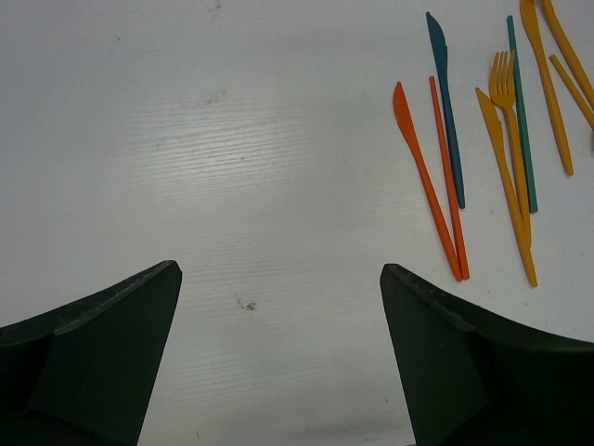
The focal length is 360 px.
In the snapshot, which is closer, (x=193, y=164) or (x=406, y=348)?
(x=406, y=348)

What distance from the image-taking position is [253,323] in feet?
1.017

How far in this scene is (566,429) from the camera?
0.177 feet

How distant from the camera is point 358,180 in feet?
1.059

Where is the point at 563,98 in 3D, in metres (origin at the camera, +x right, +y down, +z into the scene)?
(0.254, -0.122, 0.336)

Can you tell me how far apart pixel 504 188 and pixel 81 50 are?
401 millimetres

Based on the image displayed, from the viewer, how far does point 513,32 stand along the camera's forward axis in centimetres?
33.7

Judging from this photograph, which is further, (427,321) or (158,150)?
(158,150)

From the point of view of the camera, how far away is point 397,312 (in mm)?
129

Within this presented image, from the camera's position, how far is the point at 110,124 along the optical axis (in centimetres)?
31.8

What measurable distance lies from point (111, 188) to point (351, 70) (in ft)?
0.782

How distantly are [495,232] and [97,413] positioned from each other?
33.2 centimetres

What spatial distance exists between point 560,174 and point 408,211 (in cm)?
14.8

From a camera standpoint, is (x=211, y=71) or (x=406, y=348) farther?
(x=211, y=71)

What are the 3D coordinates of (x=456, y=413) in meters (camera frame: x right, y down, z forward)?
(0.038, 0.043, 0.083)

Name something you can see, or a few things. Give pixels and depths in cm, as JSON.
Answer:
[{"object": "orange knife", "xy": [422, 177], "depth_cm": 32.4}, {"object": "teal knife", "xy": [445, 102], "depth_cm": 33.0}]

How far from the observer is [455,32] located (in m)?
0.337

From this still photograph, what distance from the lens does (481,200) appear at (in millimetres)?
326
